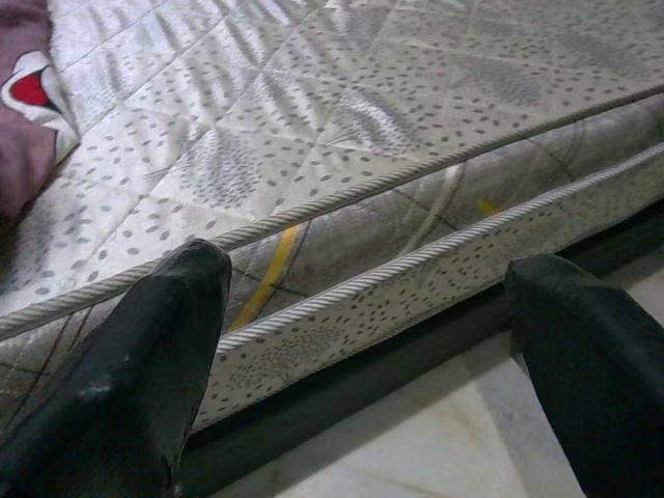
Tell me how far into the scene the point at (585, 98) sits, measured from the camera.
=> approximately 42.4 centimeters
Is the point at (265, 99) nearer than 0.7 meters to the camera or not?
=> yep
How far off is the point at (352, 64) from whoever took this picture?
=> approximately 45.5 centimeters
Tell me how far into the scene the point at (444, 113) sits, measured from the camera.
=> approximately 40.2 centimeters
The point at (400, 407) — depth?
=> approximately 63.8 centimeters
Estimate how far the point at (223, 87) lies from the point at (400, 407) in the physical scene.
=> approximately 50.6 centimeters
